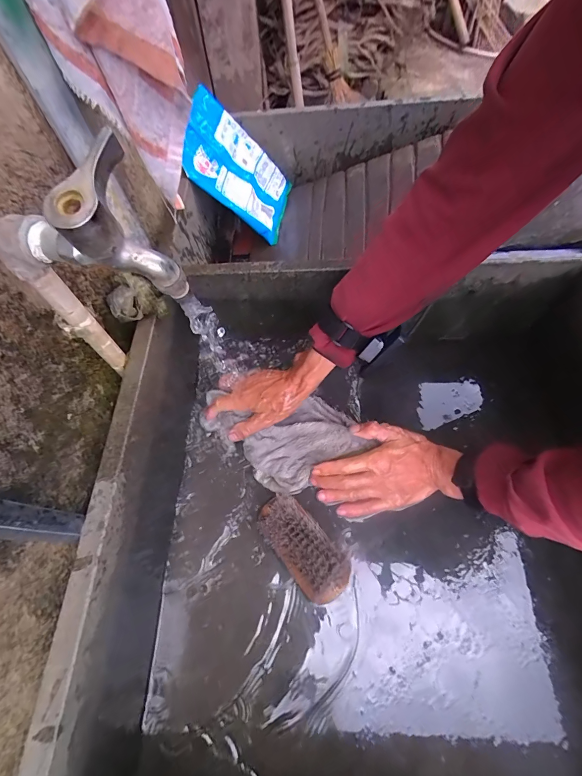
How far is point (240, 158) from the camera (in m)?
0.594
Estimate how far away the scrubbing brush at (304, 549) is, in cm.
41.6
